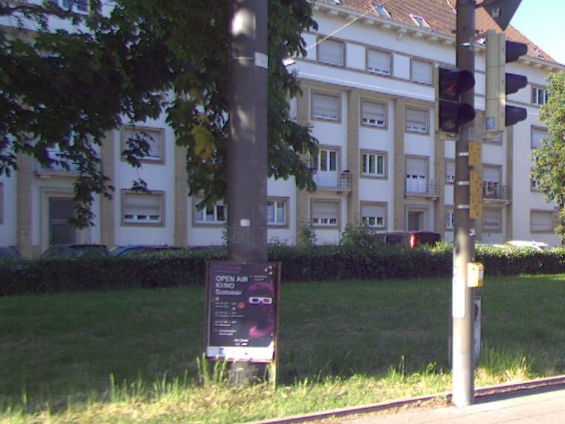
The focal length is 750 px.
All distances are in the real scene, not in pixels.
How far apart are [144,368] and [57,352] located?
2.41 m

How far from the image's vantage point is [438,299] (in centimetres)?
1633

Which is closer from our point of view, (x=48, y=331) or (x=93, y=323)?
(x=48, y=331)

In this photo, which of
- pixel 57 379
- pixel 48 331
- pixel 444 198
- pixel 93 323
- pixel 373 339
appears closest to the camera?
pixel 57 379

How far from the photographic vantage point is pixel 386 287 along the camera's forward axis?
20.3 meters

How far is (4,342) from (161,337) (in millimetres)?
2048

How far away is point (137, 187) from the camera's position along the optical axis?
15567 mm

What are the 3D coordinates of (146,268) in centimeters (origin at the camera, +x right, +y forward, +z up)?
(-368, 2195, -154)

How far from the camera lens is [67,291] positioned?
20.4 metres

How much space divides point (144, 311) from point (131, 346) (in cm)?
499

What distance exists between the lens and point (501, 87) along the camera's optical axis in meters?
6.15

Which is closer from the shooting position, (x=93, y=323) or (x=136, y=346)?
(x=136, y=346)

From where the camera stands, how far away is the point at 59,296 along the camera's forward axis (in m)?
19.1

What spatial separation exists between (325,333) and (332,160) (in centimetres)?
3566

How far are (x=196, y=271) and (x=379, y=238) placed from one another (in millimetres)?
6833

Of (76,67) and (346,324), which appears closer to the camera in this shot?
(346,324)

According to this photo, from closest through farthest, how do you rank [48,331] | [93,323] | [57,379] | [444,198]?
[57,379] → [48,331] → [93,323] → [444,198]

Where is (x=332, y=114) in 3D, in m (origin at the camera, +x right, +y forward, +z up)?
(3.12, 45.92, 5.61)

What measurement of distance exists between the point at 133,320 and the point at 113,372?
19.5 ft

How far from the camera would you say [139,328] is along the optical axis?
12406mm

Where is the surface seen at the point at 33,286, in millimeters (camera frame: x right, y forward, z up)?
(-6132, 20360, -1844)

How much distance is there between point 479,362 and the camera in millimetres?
7828

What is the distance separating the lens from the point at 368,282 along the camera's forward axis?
23715 millimetres
